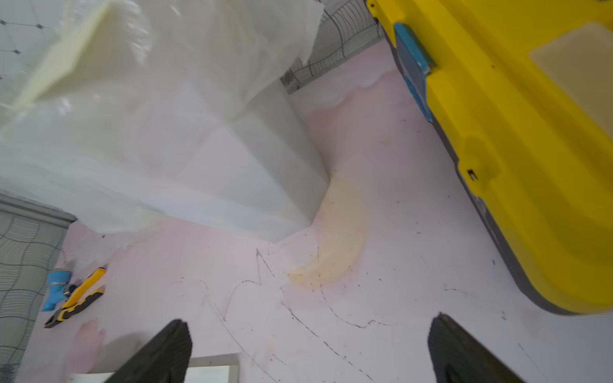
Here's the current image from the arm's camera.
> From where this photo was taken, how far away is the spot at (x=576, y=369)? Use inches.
8.1
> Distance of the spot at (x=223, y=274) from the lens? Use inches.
16.0
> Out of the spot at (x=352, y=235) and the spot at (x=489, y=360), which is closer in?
spot at (x=489, y=360)
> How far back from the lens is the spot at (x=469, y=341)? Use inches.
3.2
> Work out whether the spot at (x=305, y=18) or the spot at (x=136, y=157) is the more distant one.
spot at (x=305, y=18)
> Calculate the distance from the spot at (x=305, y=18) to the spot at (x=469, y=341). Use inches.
10.5
